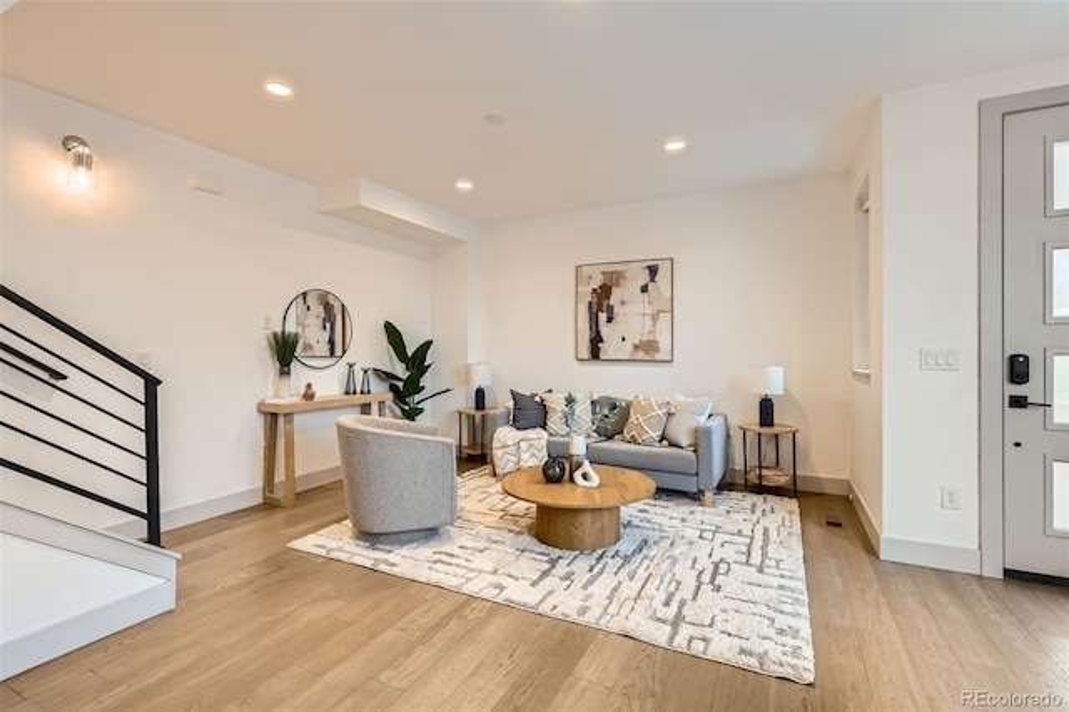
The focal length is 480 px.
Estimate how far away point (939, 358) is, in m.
2.799
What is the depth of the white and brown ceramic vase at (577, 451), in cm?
330.5
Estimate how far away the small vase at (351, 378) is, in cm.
483.2
